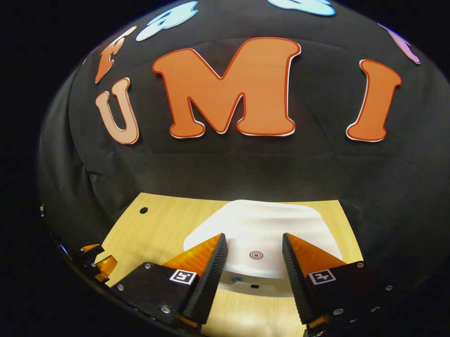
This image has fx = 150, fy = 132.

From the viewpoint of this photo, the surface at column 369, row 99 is 0.203 metres away.
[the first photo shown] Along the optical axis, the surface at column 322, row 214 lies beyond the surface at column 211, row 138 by 0.098 metres.
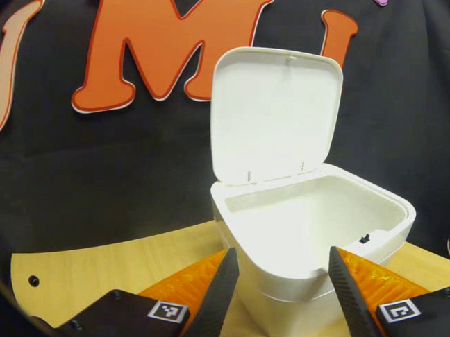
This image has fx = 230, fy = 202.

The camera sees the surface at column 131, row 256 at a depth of 0.481 metres.
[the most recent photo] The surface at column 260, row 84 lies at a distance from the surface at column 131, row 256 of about 0.515 metres.
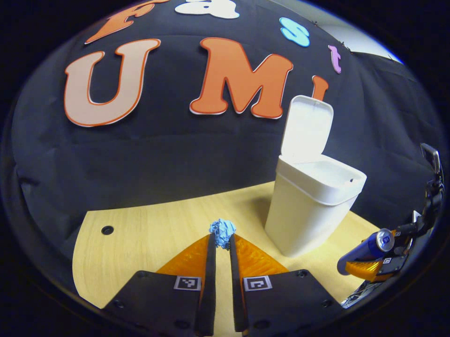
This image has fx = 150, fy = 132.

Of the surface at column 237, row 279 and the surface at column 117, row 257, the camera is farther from the surface at column 117, row 257.
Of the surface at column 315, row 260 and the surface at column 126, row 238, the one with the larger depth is the surface at column 126, row 238.
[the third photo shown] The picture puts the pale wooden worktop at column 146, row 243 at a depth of 0.337 metres.
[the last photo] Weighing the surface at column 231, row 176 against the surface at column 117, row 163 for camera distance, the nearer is the surface at column 117, row 163.
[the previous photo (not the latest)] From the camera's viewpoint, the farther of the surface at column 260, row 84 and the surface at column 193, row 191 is the surface at column 193, row 191.
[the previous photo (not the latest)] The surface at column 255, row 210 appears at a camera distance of 0.304 metres.
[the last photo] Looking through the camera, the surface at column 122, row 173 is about 0.367 metres away.
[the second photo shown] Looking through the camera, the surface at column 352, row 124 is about 0.578 metres away.
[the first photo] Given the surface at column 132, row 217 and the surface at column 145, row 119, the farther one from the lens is the surface at column 132, row 217.
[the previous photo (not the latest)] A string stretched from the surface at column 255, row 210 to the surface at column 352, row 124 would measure 0.486 metres.
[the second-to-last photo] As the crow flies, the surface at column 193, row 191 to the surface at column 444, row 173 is 0.770 metres.
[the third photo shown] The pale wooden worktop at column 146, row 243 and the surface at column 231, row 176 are 0.380 metres apart.
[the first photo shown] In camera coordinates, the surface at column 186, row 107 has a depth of 0.346 metres.
